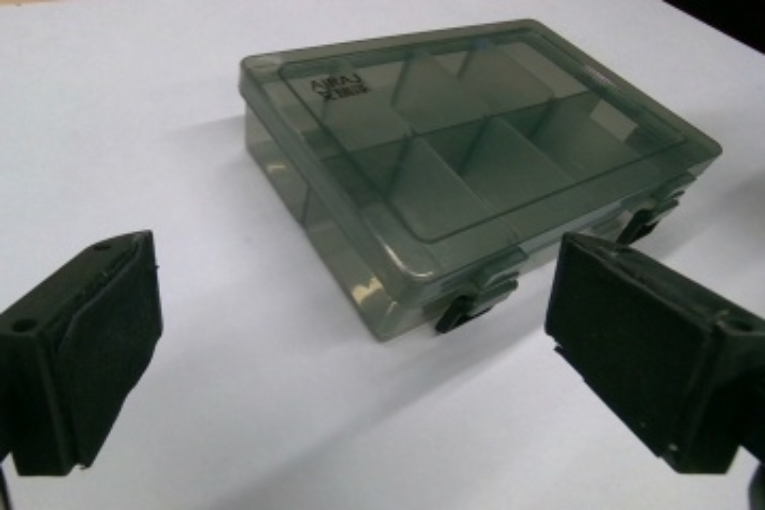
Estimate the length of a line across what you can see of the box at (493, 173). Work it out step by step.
Actual size ≈ 21.2 cm
Opposite edges: (285, 202), (714, 144)
Size in the image = √((714 − 285)² + (202 − 144)²) = 433 px
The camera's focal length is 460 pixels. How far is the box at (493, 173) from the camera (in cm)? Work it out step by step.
Distance from the camera = focal length × actual size ÷ size in the image = 460 × 21.2 ÷ 433 = 22.5 cm
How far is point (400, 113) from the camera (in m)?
0.20
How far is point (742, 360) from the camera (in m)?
0.06
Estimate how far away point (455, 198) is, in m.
0.17
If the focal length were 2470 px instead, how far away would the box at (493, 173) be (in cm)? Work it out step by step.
Distance from the camera = focal length × actual size ÷ size in the image = 2470 × 21.2 ÷ 433 = 120.9 cm
